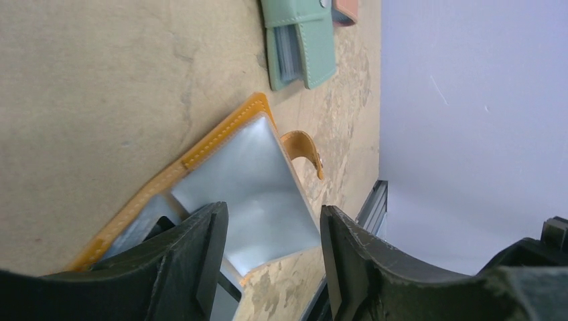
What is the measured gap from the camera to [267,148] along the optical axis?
0.154 m

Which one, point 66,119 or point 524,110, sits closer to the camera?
point 66,119

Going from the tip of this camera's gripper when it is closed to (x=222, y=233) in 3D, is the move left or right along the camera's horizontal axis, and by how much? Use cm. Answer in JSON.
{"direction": "left", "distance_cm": 2.4}

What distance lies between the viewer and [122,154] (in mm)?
114

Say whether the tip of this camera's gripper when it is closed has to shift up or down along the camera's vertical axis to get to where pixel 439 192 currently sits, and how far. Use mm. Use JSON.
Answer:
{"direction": "down", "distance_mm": 38}

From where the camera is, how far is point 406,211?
62.9cm

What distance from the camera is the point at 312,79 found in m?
0.194

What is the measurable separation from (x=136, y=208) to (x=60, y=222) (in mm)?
27

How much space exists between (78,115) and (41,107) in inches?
0.42

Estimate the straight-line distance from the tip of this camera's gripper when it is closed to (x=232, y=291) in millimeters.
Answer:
60

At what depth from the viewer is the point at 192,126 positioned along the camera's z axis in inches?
5.67

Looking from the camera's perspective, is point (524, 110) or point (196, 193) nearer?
point (196, 193)

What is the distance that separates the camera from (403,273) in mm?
62

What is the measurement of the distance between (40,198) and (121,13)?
0.072 metres

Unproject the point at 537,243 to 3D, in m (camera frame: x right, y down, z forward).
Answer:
(0.129, 0.042, 0.147)

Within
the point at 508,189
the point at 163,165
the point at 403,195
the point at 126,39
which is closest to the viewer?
the point at 126,39

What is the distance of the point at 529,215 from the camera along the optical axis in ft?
1.669

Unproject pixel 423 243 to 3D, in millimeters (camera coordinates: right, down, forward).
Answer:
(300, 180, 633)

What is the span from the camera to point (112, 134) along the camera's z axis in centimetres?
10.9

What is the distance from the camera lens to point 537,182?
19.09 inches

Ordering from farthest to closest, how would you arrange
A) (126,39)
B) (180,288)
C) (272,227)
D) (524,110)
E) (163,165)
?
1. (524,110)
2. (272,227)
3. (163,165)
4. (126,39)
5. (180,288)

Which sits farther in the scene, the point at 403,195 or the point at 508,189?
the point at 403,195

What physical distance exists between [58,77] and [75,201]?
1.65 inches

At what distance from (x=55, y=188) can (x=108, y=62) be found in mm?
48

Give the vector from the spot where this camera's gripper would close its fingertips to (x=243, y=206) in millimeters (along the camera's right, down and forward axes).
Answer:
(-17, 0, 13)

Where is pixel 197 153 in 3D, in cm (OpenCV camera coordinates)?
(-4.2, -0.4, 13.6)

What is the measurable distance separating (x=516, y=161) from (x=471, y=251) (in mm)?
210
